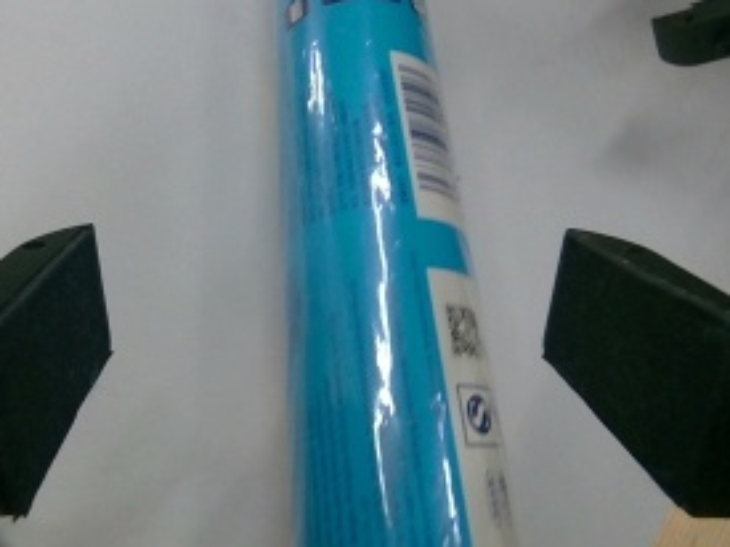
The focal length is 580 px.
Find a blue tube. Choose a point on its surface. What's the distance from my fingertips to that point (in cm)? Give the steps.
Where the fingertips would meet: pixel (315, 248), depth ~ 10.8 cm
Blue tube: pixel (383, 301), depth ~ 15.6 cm
Forward = object depth - fingertip depth = 15.6 - 10.8 = 4.8 cm
Right of the fingertips ~ 2.1 cm
Down from the fingertips ~ 1.2 cm
Distance = sqrt(forward**2 + right**2 + down**2) = sqrt(4.8**2 + 2.1**2 + 1.2**2) = 5.4 cm
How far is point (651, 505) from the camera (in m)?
0.186
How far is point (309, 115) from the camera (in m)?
0.189
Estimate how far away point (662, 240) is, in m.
0.224
